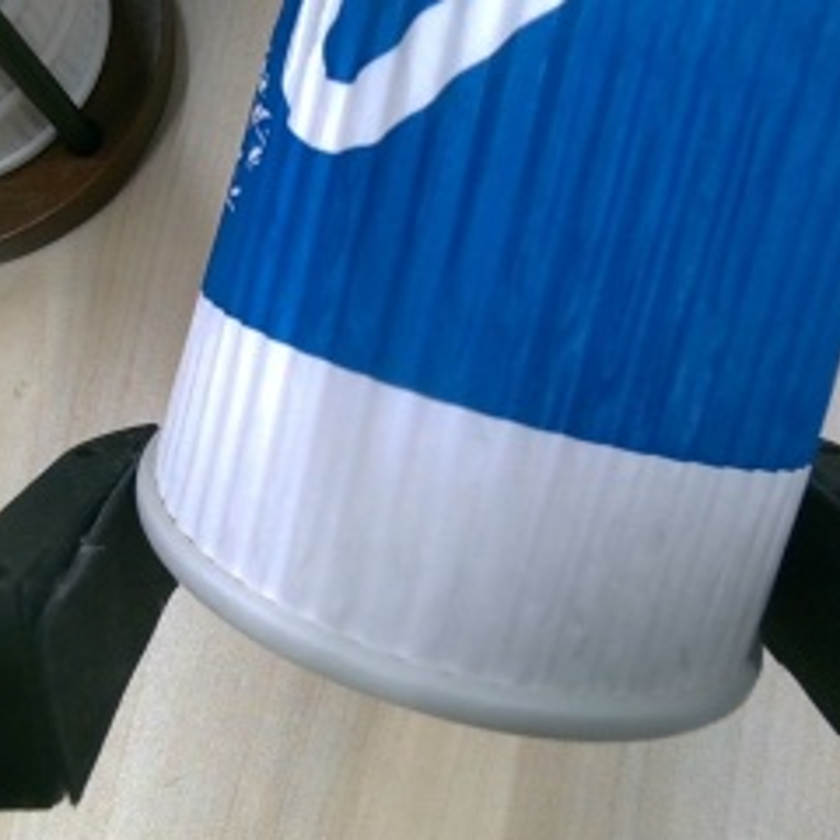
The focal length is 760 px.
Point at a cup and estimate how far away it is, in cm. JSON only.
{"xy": [474, 351], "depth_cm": 5.5}
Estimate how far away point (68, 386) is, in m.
0.17
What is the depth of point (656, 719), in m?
0.07
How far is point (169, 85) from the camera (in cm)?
17.7
